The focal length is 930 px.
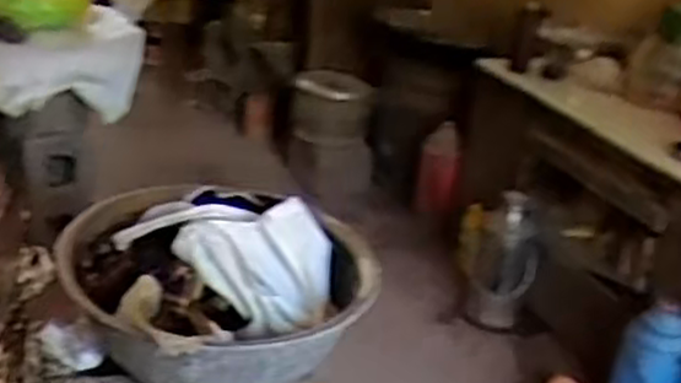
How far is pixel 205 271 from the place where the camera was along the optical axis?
1.49 m

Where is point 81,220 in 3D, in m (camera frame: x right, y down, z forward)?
(-0.446, 0.050, 1.590)

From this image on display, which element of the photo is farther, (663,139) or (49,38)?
(663,139)

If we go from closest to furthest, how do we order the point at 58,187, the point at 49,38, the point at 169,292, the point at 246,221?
the point at 169,292 → the point at 246,221 → the point at 49,38 → the point at 58,187

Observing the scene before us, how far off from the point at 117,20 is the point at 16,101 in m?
0.48

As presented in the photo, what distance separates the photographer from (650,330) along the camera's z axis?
2.35 meters

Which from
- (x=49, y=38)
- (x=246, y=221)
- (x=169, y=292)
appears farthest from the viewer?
(x=49, y=38)

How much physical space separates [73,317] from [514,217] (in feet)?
5.41

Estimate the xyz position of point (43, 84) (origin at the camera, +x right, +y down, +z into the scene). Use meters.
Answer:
(-0.710, -0.257, 2.210)

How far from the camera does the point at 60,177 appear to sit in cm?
269.3

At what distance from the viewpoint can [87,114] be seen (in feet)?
8.25

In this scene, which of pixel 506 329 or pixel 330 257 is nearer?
pixel 330 257

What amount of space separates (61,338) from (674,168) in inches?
67.67

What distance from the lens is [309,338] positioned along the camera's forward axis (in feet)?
4.75

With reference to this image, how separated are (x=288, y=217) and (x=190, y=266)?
218 mm

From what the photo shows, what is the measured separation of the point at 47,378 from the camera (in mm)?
1487

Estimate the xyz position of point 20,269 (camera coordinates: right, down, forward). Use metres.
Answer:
(-0.456, 0.111, 1.312)

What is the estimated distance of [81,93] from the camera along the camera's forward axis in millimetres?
2412

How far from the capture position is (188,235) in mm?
1485

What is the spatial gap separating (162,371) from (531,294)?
65.14 inches

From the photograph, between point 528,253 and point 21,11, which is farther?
point 528,253

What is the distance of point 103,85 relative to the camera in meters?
2.44

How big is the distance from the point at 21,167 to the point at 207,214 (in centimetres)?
126.1
